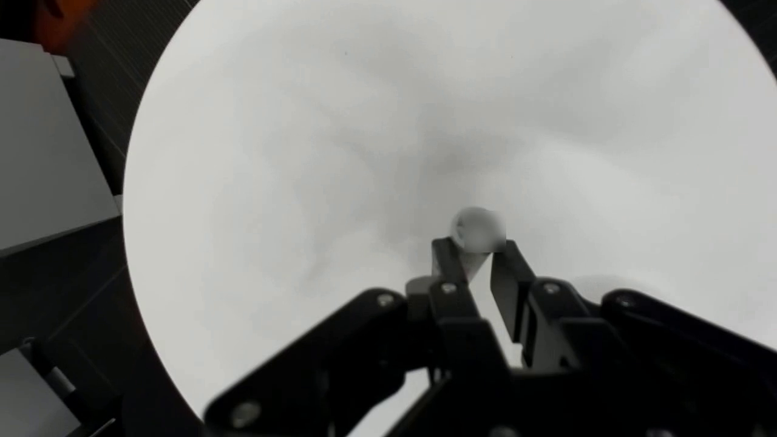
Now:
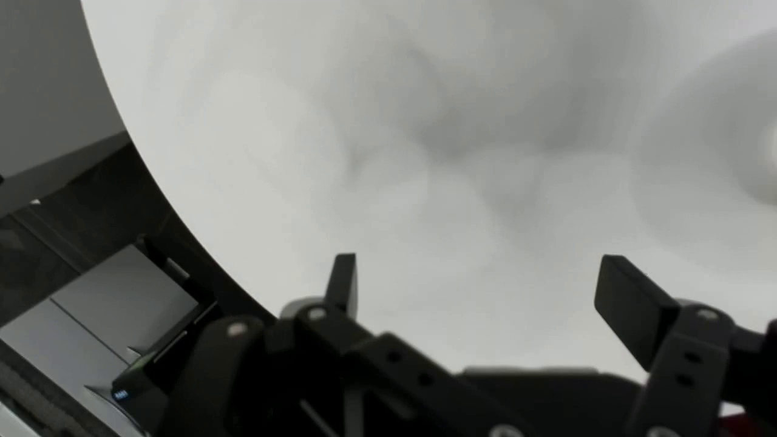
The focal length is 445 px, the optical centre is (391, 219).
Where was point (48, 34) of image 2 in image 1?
[9, 139]
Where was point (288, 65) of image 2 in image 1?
[284, 245]
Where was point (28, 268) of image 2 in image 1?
out of view
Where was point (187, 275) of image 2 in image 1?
[72, 388]
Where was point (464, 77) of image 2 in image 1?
[407, 273]
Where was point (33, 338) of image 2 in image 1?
out of view
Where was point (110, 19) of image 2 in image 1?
[147, 190]
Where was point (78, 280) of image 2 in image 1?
out of view
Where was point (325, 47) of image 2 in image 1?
[314, 238]
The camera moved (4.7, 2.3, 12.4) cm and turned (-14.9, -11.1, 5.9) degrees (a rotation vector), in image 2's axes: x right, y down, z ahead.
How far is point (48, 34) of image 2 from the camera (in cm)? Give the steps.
Match in image 1: (9, 139)
Lens distortion: small
With the camera's turn undone = (9, 139) rotated by (14.9, 11.1, -5.9) degrees = (109, 65)
Parallax in x = 109 - 48 = 61 px
Pixels from centre = 109 - 391 = -282 px
Depth = (focal length * move right - pixels from centre * move ahead) / parallax = (445 * 4.7 - (-282) * 12.4) / 61 = (2091.5 - (-3496.8)) / 61 = 5588.3 / 61 = 91.6 cm
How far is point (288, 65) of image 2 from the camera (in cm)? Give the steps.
Match in image 1: (284, 245)
Lens distortion: small
With the camera's turn undone = (284, 245) rotated by (14.9, 11.1, -5.9) degrees = (369, 135)
Parallax in x = 369 - 288 = 81 px
Pixels from centre = 369 - 391 = -22 px
Depth = (focal length * move right - pixels from centre * move ahead) / parallax = (445 * 4.7 - (-22) * 12.4) / 81 = (2091.5 - (-272.8)) / 81 = 2364.3 / 81 = 29.2 cm
